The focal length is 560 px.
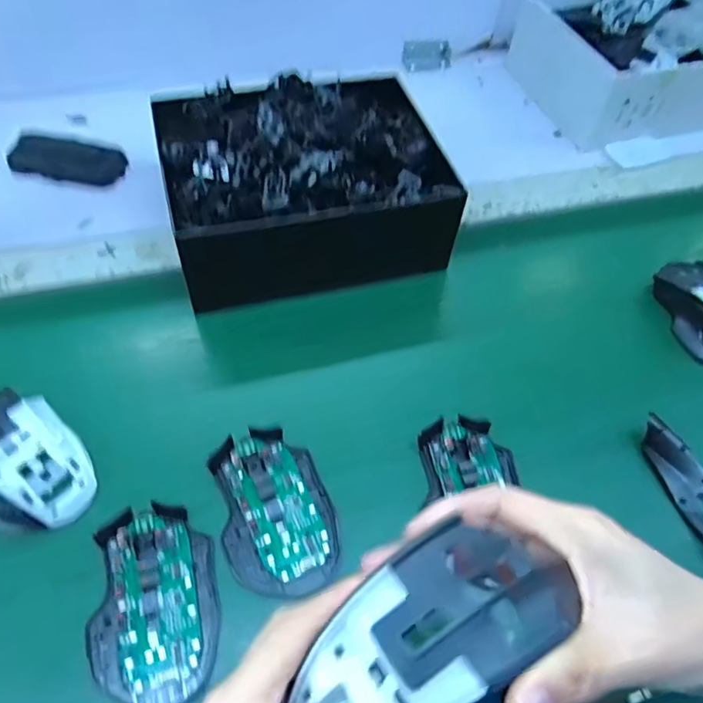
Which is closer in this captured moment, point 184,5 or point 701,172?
point 701,172

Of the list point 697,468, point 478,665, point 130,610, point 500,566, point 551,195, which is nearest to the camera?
point 478,665

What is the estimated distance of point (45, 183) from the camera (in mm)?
549

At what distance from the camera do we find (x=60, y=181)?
1.806 ft

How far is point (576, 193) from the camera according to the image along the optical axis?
596 mm

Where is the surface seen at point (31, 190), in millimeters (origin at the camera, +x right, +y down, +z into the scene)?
(-306, -152, 543)

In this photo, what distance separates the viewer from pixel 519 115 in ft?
2.240

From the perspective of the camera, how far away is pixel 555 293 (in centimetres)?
110.3

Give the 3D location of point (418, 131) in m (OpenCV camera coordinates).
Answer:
(0.057, -0.188, 0.490)

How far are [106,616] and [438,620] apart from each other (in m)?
0.231

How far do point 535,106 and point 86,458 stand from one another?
0.630m

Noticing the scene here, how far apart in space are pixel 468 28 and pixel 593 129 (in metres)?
0.307

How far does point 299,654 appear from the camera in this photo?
0.672 ft

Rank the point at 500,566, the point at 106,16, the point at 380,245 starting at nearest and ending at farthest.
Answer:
the point at 500,566, the point at 380,245, the point at 106,16

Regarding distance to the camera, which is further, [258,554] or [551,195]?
[551,195]

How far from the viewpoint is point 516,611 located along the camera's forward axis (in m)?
0.201

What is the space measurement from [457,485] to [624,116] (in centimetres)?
46.4

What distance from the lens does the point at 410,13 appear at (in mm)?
849

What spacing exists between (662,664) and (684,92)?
62.8 centimetres

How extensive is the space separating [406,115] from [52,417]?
14.86 inches

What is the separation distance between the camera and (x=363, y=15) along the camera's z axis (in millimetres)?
869

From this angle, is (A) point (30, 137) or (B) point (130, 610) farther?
(A) point (30, 137)

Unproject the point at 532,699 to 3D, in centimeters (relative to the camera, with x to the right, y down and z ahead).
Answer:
(5.8, 11.3, 17.7)
